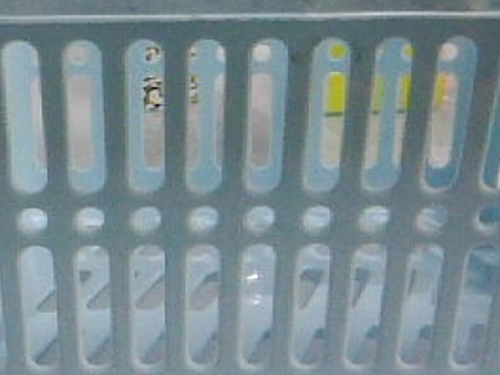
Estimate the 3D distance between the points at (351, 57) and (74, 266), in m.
0.116
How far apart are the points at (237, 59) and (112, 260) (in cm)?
8.3
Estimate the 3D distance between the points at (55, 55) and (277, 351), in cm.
13.4
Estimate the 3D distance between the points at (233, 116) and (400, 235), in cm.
7.2
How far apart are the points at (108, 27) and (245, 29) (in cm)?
4.1
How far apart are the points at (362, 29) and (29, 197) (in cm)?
11.9
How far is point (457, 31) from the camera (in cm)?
28.0
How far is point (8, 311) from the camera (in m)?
0.327
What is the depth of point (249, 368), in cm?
33.9
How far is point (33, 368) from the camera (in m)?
0.339
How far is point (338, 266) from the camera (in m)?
0.318
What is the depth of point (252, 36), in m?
0.281
